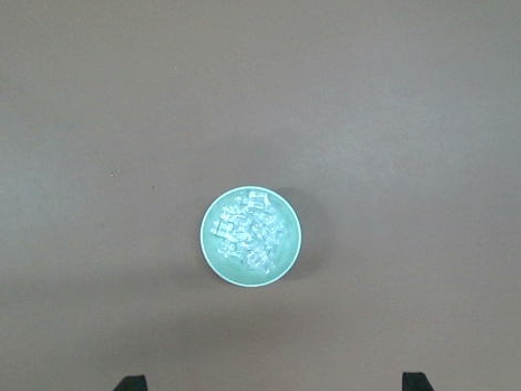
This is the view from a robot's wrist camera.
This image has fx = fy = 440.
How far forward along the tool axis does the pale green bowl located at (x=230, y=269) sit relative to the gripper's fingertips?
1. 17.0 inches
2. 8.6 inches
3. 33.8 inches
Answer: 1.
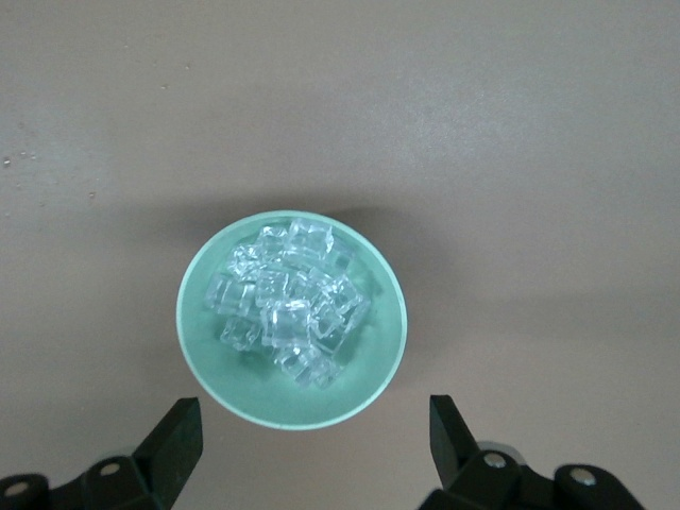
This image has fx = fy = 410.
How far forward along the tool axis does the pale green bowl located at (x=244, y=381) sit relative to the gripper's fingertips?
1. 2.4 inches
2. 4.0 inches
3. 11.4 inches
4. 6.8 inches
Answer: 2.
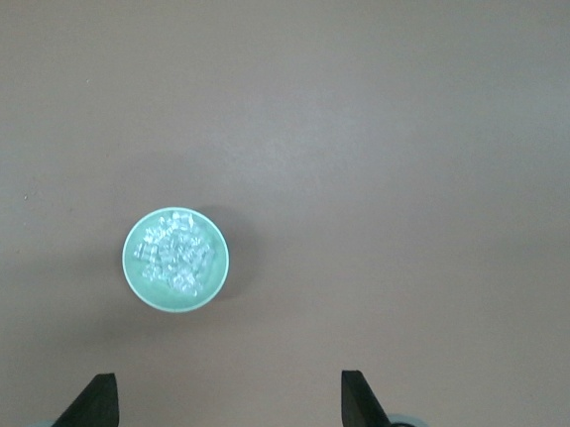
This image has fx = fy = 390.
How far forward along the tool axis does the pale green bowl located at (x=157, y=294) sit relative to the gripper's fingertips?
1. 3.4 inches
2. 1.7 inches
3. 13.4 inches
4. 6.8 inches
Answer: 3.
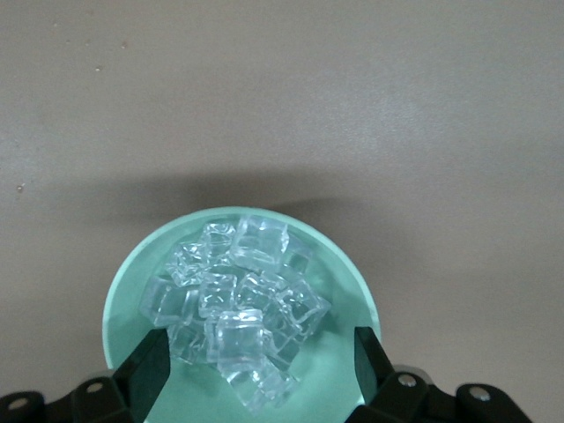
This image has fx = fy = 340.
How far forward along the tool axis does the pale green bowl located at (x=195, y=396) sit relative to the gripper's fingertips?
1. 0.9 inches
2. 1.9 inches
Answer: 1.
